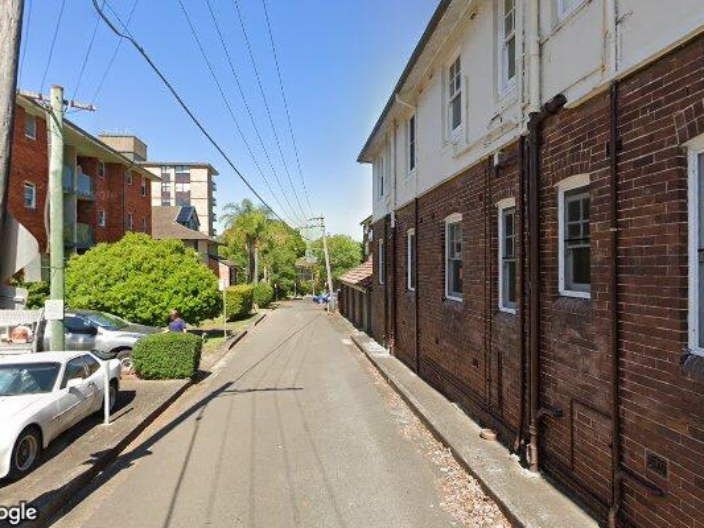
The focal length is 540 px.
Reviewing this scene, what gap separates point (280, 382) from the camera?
45.1 ft

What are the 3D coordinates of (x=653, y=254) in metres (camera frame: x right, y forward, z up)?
(2.33, 4.09, 0.08)

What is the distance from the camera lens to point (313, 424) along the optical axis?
9.36 metres

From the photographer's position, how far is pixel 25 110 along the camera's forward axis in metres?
25.0

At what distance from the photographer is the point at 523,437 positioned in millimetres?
6527

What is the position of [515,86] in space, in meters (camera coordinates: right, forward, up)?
(2.14, 6.99, 2.32)

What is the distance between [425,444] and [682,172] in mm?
5548

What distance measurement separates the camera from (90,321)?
15.4m

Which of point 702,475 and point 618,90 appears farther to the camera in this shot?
point 618,90

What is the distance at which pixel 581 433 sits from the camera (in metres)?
5.22

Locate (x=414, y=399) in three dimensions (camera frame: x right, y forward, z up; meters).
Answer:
(1.19, 10.31, -2.58)

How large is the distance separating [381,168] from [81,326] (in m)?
11.2

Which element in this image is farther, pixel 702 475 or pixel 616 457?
pixel 616 457

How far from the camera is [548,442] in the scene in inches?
236

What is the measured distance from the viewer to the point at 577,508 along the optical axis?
511 cm

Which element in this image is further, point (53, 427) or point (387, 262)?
point (387, 262)

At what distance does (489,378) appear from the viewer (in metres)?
8.08

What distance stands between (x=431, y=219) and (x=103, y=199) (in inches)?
1136

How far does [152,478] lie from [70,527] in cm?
138

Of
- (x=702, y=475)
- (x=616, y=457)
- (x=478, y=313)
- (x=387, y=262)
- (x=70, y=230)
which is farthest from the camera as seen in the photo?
(x=70, y=230)

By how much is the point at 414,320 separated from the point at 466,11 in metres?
7.48

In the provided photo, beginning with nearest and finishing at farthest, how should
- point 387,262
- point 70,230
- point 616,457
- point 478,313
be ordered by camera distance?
1. point 616,457
2. point 478,313
3. point 387,262
4. point 70,230

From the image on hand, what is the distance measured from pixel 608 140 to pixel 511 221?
9.50 feet
